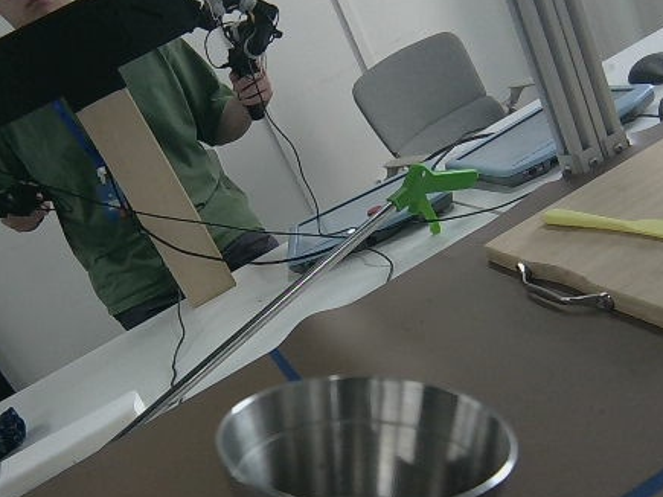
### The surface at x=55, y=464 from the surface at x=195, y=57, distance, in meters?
~1.08 m

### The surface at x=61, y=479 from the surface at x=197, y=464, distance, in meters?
~0.17 m

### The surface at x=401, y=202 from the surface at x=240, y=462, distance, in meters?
~0.84 m

